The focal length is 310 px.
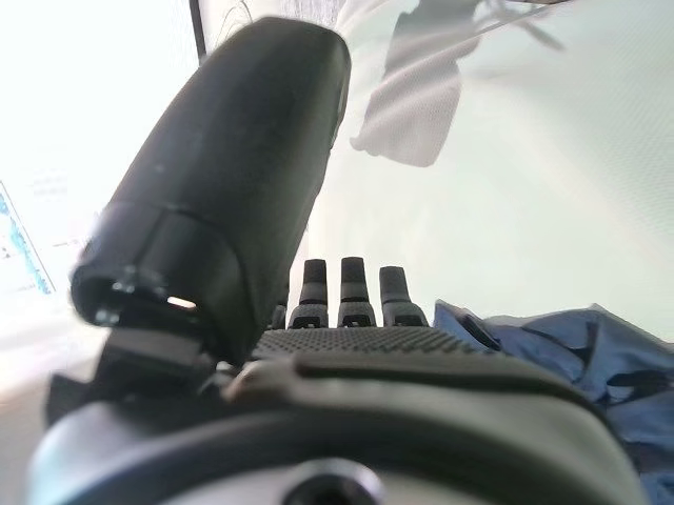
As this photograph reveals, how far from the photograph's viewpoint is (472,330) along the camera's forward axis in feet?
1.241

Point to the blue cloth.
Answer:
(590, 347)

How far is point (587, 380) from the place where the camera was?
278 millimetres

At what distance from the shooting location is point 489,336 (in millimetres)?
362

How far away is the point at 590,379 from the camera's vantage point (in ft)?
0.904
